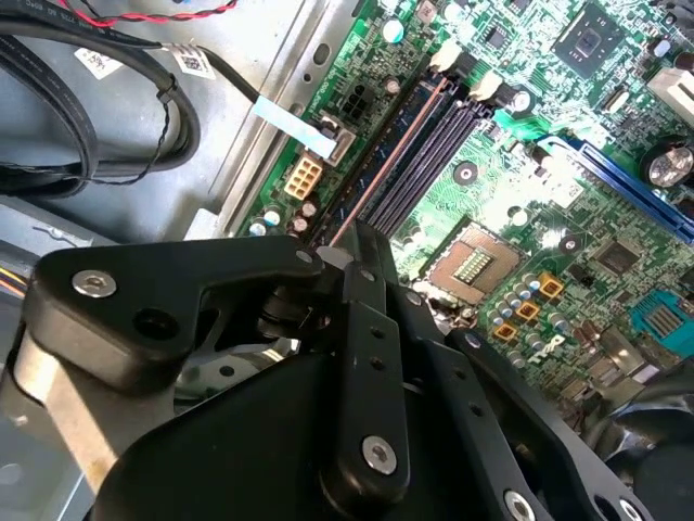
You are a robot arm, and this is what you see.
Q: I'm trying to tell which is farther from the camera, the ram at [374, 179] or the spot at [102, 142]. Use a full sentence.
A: Of the ram at [374, 179] and the spot at [102, 142], the camera is farther from the spot at [102, 142].
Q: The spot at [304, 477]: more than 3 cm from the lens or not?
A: yep
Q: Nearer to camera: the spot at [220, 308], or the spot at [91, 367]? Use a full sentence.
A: Weighing the spot at [220, 308] against the spot at [91, 367] for camera distance, the nearer is the spot at [91, 367].
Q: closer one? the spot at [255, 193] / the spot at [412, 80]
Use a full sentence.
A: Comparing the spot at [255, 193] and the spot at [412, 80], the smaller distance from the camera belongs to the spot at [412, 80].
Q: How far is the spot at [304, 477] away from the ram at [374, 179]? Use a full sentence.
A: Measured point to point, the spot at [304, 477] and the ram at [374, 179] are 12.7 cm apart.
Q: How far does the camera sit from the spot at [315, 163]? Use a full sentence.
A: The spot at [315, 163] is at a depth of 19.0 cm.
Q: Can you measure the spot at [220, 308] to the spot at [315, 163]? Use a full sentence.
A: In the real scene, the spot at [220, 308] and the spot at [315, 163] are separated by 11.1 cm, point to point.
